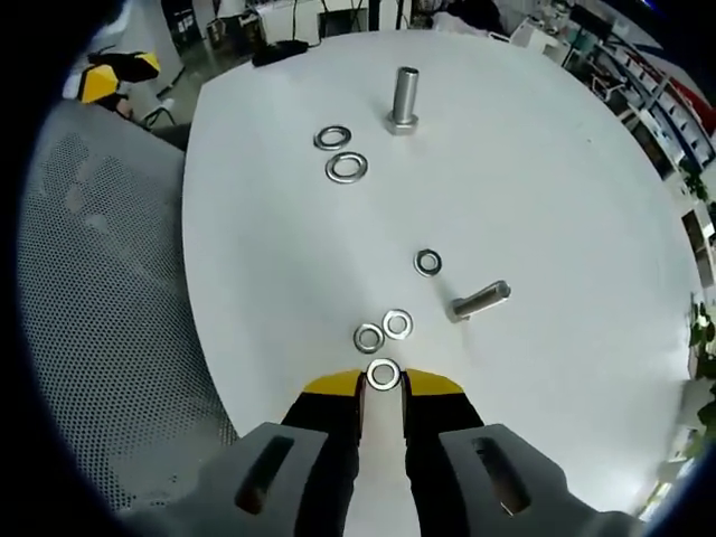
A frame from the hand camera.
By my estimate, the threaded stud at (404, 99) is 0.172 metres from the camera.
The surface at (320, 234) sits 0.170 metres from the camera.
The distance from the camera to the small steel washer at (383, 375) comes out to 0.113 metres.
